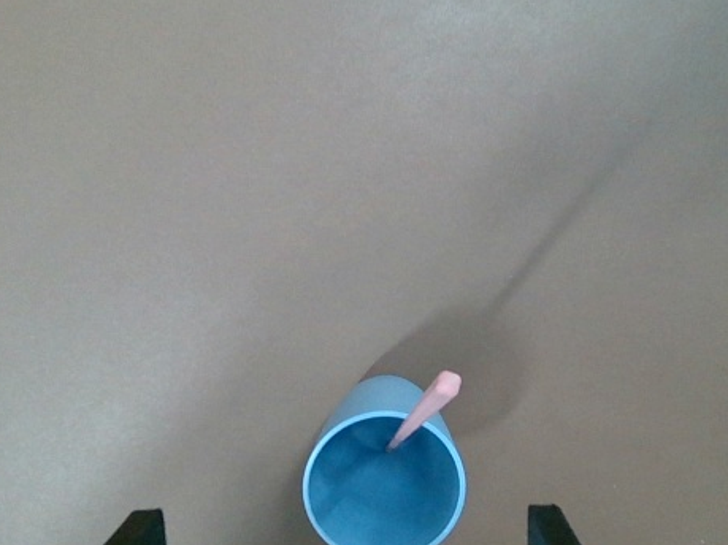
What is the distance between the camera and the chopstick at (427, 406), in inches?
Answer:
Roughly 10.6 inches.
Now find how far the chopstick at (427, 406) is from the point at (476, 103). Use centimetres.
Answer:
The distance is about 19.0 centimetres.
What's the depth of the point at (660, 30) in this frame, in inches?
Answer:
About 14.0 inches from the camera.
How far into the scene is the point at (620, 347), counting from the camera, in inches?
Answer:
About 15.0 inches from the camera.
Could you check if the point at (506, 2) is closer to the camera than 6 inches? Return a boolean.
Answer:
false
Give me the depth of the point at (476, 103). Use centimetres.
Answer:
Approximately 36.5 centimetres.
